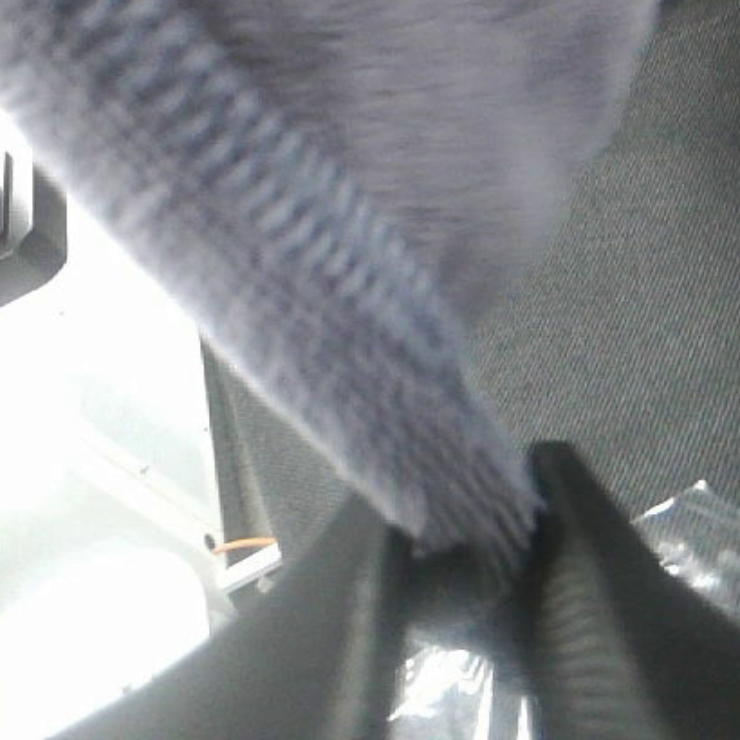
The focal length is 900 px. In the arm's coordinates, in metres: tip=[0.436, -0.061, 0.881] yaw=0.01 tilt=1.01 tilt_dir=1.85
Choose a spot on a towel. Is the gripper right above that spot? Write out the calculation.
Towel: at (255, 91)
Where the gripper would land: (471, 509)
Gap right in the image ≈ -0.003 m
Gap up in the image ≈ 0.028 m
Image right, in the arm's axes = (cos(yaw), sin(yaw)) = (cos(0.01), sin(0.01)) = (1.000, 0.010)
Image up, in the arm's axes = (-sin(yaw), cos(yaw)) = (-0.010, 1.000)
Move = gap right × image right + gap up × image up = -0.003 × (1.000, 0.010) + 0.028 × (-0.010, 1.000) = (-0.003, 0.028) m
New position = tip + move = (0.436, -0.061) + (-0.003, 0.028) = (0.433, -0.033) m
Length of the move = √((-0.003)² + 0.028²) = 0.028 m
Lined up (within 0.02 m)? 0.028 ≥ 0.02, so no
